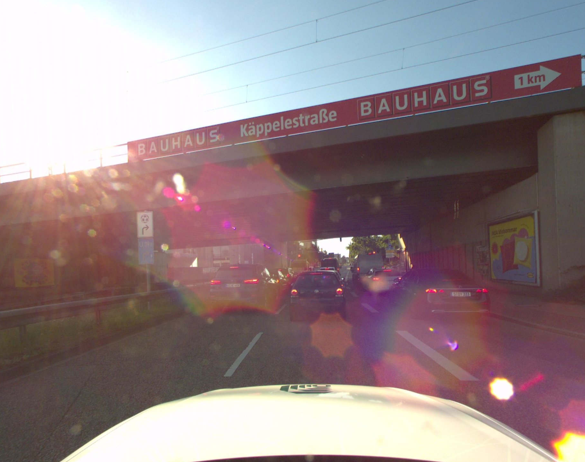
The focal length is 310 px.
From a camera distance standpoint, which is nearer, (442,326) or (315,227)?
(442,326)

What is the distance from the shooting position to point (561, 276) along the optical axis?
32.6 feet

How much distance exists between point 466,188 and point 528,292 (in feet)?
19.3

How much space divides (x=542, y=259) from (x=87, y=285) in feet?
127

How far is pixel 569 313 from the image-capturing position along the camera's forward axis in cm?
755

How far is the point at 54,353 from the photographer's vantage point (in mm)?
5323

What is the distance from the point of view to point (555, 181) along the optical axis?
33.9ft

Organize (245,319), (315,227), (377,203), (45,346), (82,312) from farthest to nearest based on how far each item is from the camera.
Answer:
(315,227)
(377,203)
(245,319)
(82,312)
(45,346)

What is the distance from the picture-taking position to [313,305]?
832 cm

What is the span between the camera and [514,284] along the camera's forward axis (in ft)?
41.7

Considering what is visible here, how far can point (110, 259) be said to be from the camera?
37304 mm

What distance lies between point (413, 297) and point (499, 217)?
22.4ft

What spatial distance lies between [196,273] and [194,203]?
1792 inches

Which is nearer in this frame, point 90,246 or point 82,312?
point 82,312

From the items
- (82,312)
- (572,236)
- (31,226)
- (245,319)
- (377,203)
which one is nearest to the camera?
(82,312)

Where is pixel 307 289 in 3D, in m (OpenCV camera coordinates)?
(0.44, 1.62, 8.49)

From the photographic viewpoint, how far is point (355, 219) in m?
24.4

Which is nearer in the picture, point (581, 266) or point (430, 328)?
point (430, 328)

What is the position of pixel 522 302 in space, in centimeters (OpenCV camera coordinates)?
(762, 232, 984)

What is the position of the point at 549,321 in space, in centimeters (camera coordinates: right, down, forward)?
(630, 218, 723)

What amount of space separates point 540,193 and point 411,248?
21947 millimetres

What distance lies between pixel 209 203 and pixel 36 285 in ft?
74.8

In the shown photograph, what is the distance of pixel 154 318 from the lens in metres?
8.95
